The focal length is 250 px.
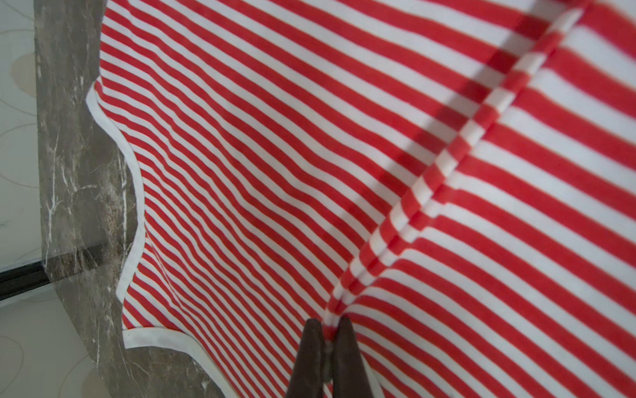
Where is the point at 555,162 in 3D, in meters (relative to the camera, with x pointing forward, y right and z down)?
(0.068, 0.068, -0.010)

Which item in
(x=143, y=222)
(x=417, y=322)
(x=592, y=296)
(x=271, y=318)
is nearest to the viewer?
(x=592, y=296)

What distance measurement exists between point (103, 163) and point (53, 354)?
36.8 centimetres

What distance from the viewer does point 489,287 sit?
0.085 m

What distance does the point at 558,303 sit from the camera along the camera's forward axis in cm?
7.6

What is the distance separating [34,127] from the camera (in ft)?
1.137

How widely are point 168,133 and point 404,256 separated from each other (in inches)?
6.44

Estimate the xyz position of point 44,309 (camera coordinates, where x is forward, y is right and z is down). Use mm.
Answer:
(442, -455, 171)

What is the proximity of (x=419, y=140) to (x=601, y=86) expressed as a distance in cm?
4.6

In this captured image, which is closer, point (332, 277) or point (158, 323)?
point (332, 277)

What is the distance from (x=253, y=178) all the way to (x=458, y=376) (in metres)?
0.123

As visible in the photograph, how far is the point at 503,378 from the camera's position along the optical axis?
0.089 meters

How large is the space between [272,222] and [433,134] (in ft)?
0.292

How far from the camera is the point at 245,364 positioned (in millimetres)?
174

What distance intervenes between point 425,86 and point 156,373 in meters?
0.326

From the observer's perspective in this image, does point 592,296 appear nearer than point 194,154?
Yes

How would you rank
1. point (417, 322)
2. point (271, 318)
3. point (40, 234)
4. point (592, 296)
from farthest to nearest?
point (40, 234)
point (271, 318)
point (417, 322)
point (592, 296)

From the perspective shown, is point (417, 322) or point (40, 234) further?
point (40, 234)

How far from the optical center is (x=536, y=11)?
0.208 ft

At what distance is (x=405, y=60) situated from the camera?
0.278 feet

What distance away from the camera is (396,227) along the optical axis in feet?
0.304

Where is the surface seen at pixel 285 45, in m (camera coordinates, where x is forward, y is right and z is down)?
(0.110, -0.014, -0.064)

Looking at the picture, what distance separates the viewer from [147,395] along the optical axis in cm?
28.1
